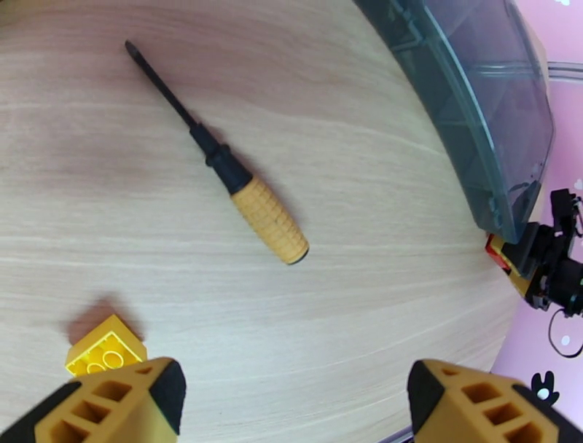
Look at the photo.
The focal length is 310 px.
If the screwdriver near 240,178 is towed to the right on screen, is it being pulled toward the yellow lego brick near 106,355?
no

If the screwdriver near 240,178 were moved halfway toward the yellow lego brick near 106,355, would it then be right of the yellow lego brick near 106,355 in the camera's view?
yes

